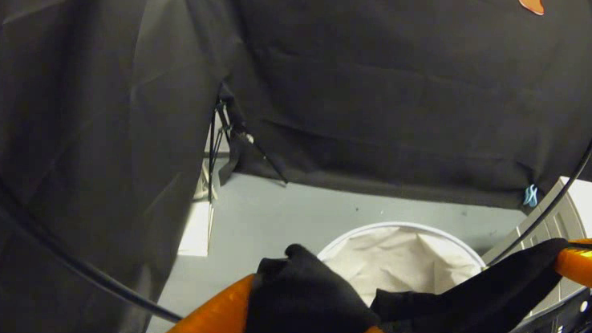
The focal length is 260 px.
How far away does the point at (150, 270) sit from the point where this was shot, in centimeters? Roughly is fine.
Roughly 72 centimeters from the viewpoint.
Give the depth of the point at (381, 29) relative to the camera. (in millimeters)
I'd estimate 648 millimeters.
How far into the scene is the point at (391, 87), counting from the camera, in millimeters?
772 millimeters, roughly.
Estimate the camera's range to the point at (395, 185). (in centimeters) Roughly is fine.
It's 104 centimeters away.
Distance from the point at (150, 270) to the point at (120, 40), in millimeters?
It comes to 835 millimeters.
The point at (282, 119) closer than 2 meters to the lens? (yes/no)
Yes
